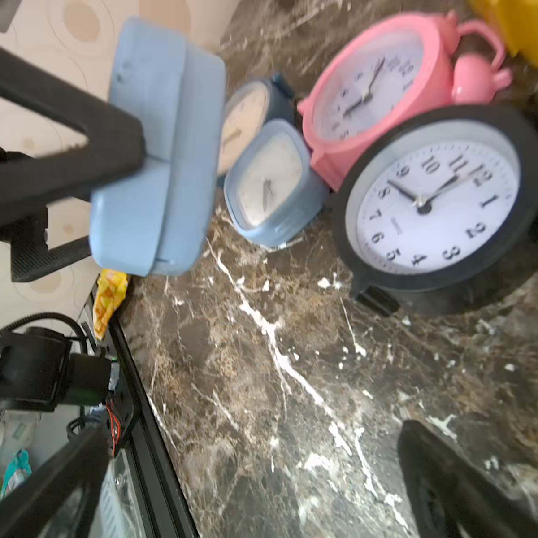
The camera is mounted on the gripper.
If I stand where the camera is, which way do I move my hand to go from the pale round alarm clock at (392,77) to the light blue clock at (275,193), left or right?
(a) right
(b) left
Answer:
(b) left
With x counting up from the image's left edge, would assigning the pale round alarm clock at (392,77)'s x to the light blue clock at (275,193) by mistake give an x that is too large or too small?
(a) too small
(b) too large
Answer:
(b) too large
